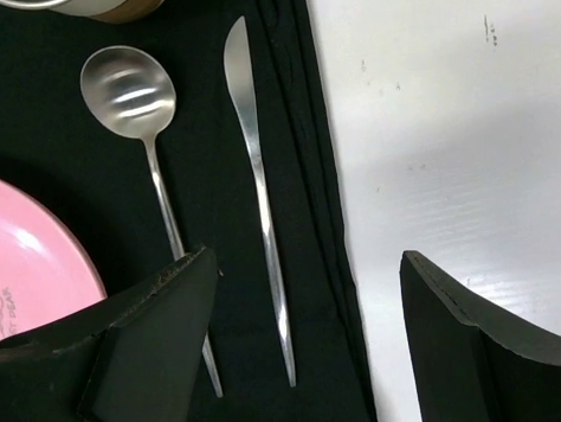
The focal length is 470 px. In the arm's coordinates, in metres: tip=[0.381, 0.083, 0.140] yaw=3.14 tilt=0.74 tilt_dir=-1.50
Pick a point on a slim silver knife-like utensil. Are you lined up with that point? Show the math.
Slim silver knife-like utensil: pixel (238, 68)
Spot straight below the gripper: (330, 207)
Error right in the image ~ -0.050 m
Error up in the image ~ 0.078 m
Image right, in the arm's axes = (cos(yaw), sin(yaw)) = (cos(3.14), sin(3.14)) = (-1.000, 0.002)
Image up, in the arm's axes = (-sin(yaw), cos(yaw)) = (-0.002, -1.000)
Move = error right * image right + error up * image up = -0.050 * (-1.000, 0.002) + 0.078 * (-0.002, -1.000) = (0.050, -0.078) m
New position = tip + move = (0.381, 0.083) + (0.050, -0.078) = (0.431, 0.005) m
Distance to move = sqrt(0.050**2 + (-0.078)**2) = 0.093 m
Lined up (within 0.02 m)? 0.093 >= 0.02, so no
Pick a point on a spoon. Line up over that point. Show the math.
Spoon: pixel (128, 89)
Spot straight below the gripper: (330, 207)
Error right in the image ~ -0.105 m
Error up in the image ~ 0.065 m
Image right, in the arm's axes = (cos(yaw), sin(yaw)) = (cos(3.14), sin(3.14)) = (-1.000, 0.002)
Image up, in the arm's axes = (-sin(yaw), cos(yaw)) = (-0.002, -1.000)
Move = error right * image right + error up * image up = -0.105 * (-1.000, 0.002) + 0.065 * (-0.002, -1.000) = (0.105, -0.065) m
New position = tip + move = (0.381, 0.083) + (0.105, -0.065) = (0.486, 0.018) m
Distance to move = sqrt(0.105**2 + (-0.065)**2) = 0.123 m
Lined up before moving (within 0.02 m)? 0.123 >= 0.02, so no
